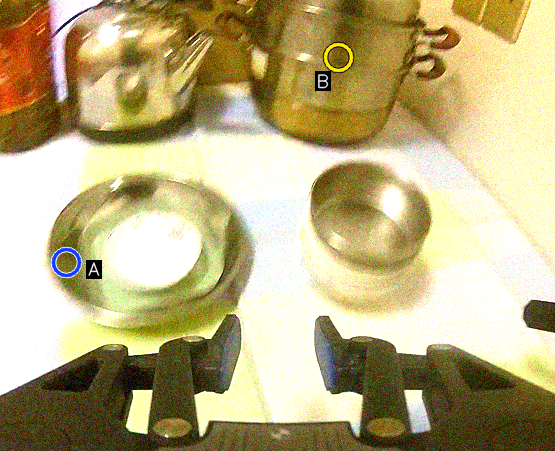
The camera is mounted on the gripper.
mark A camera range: 32.7 cm
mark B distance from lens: 46.5 cm
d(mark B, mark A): 42.7 cm
